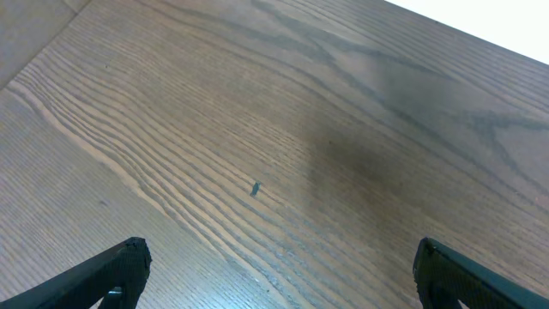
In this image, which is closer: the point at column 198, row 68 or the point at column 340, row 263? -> point at column 340, row 263
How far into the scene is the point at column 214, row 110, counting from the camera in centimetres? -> 32.3
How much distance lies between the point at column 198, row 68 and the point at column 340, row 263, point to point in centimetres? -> 27.4
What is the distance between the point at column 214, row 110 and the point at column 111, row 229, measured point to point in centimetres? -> 16.8
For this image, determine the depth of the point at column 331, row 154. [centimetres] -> 29.3
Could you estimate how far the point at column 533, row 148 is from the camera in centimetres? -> 27.4
